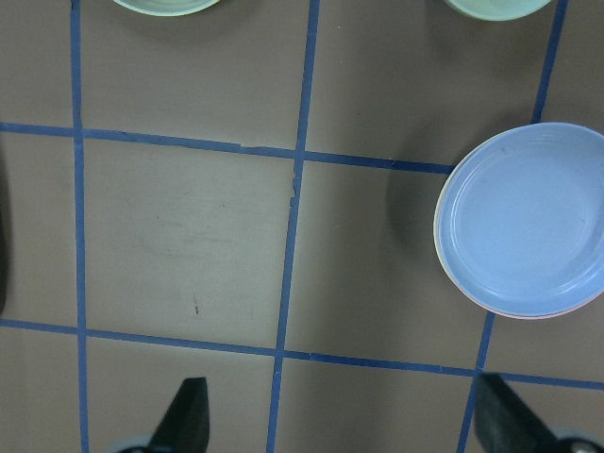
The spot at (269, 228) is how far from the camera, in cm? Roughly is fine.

49 centimeters

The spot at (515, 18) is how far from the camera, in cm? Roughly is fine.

43 centimeters

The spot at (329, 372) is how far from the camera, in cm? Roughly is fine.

54 centimeters

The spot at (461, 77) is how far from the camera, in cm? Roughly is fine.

45 centimeters

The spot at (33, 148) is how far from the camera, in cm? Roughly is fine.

48 centimeters

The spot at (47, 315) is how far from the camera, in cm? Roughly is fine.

53 centimeters

